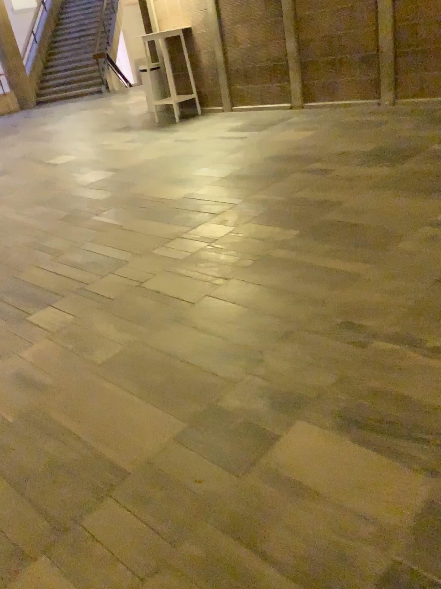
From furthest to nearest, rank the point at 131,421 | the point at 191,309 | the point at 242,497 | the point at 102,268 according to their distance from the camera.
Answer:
the point at 102,268, the point at 191,309, the point at 131,421, the point at 242,497

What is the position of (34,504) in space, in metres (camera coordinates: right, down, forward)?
(-0.57, 0.64, 1.57)

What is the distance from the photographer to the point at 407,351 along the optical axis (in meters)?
1.90

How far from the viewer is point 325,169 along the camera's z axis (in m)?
4.11

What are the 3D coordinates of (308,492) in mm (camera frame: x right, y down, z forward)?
(244, 549, 1441)

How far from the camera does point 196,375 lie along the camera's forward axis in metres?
2.01

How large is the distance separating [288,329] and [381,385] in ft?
1.67

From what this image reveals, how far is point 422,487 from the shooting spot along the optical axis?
138cm

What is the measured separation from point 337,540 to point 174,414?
0.73 m

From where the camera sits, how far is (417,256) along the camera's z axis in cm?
253

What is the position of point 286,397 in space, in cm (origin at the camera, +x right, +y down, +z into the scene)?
(23, 36, 180)

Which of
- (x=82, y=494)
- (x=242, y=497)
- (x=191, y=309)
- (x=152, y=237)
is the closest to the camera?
(x=242, y=497)

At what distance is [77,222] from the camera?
4.02 m

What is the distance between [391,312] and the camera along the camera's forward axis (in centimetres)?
215

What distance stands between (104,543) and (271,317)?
1.18m

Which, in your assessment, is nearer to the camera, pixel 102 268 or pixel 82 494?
pixel 82 494

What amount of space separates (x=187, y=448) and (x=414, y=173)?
2.80 meters

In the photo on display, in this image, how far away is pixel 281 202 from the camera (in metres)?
3.59

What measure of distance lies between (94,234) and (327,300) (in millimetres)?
2000

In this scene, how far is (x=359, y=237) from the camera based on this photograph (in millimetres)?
2872

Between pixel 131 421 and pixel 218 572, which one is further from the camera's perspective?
pixel 131 421

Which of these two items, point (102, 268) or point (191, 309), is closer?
point (191, 309)

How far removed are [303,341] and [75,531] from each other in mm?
1079
